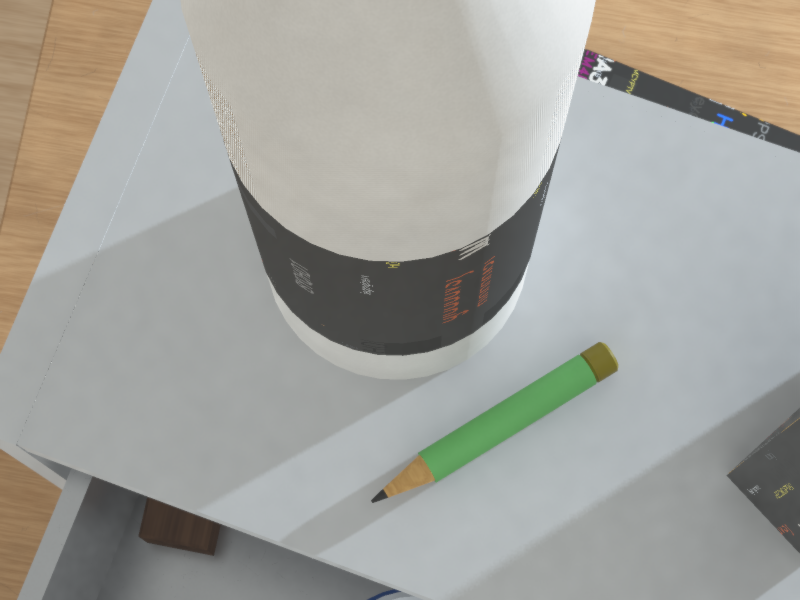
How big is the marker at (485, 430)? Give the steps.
True size ≈ 9.2 cm
Edges: (371, 501), (612, 353)
Size in pixels = √((612 - 371)² + (501 - 353)²) = 283 px
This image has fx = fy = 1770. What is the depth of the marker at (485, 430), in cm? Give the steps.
Distance from the camera = focal length · true size / size in pixels = 1770 · 9.2 / 283 = 57.5 cm
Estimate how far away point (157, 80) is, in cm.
61.0
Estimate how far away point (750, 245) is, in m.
0.596
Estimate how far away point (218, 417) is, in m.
0.583
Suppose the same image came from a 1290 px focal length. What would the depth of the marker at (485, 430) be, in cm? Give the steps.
Distance from the camera = focal length · true size / size in pixels = 1290 · 9.2 / 283 = 41.9 cm
